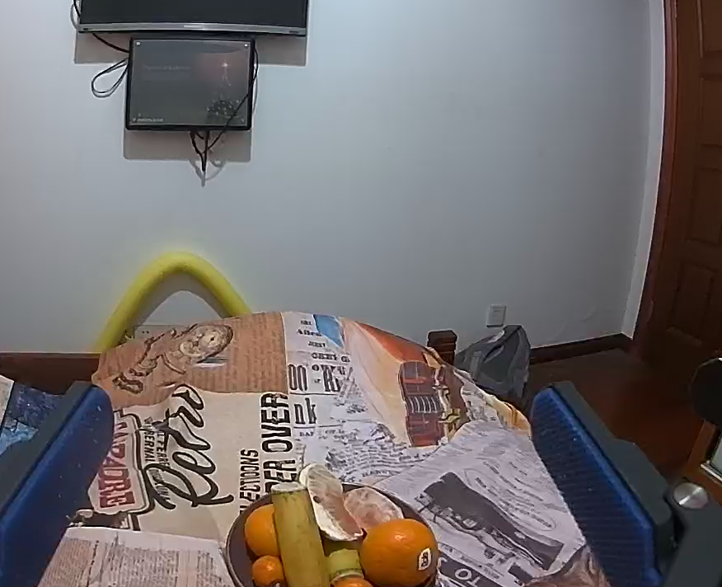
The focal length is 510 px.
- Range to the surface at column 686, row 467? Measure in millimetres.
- The depth is 1303 mm.
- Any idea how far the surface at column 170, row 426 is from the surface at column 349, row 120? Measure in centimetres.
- Best guess: 128.5 cm.
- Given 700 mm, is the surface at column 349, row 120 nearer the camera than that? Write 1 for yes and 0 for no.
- 0
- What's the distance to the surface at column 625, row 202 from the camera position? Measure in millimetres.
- Depth: 2176 mm.
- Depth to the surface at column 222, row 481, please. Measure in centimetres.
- It's 55.9 cm away.
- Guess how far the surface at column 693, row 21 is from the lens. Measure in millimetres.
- Roughly 1693 mm.
